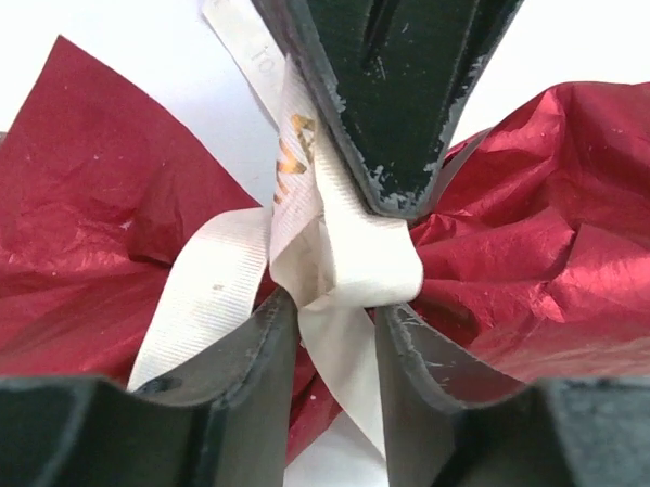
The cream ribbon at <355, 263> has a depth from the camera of 10.7cm.
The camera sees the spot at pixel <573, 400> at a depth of 3.3cm.
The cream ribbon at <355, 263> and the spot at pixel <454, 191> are 8.7cm apart.
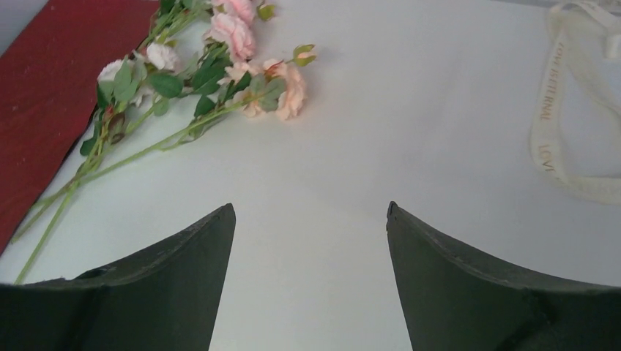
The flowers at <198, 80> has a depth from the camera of 45.5cm.
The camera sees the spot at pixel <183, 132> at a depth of 43.4cm.
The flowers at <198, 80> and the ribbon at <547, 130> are 45.2cm apart.
